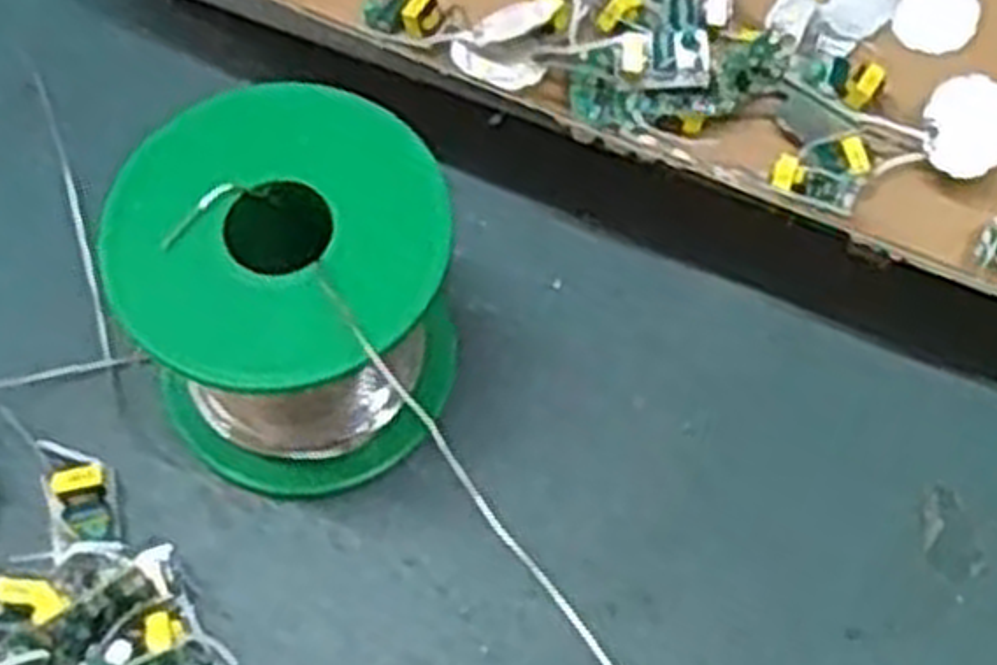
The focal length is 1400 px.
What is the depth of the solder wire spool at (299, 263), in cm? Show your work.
Edges: (276, 81), (276, 496)
Real size: about 9.3 cm
Size in pixels = 496 - 81 = 415 px
Distance = focal length * real size / size in pixels = 1400 * 9.3 / 415 = 31.4 cm
